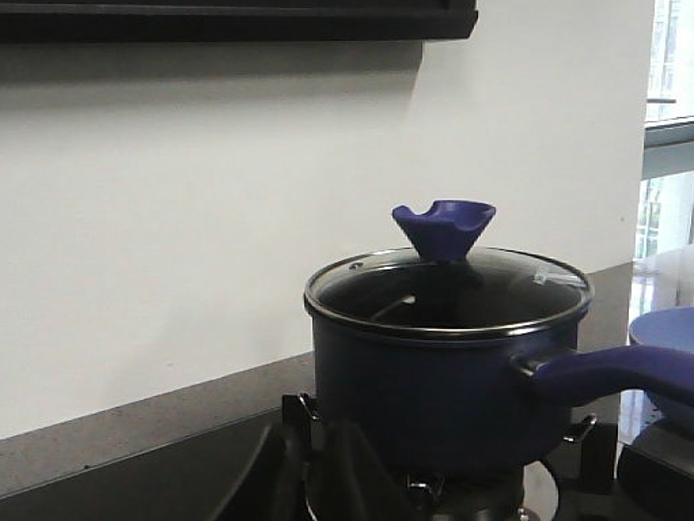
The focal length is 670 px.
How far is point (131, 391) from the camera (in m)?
0.596
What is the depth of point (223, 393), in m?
0.610
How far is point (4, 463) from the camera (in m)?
0.514
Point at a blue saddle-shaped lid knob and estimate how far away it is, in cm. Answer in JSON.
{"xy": [443, 233], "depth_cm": 36.9}
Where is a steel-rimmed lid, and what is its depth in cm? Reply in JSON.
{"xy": [539, 298], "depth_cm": 35.5}
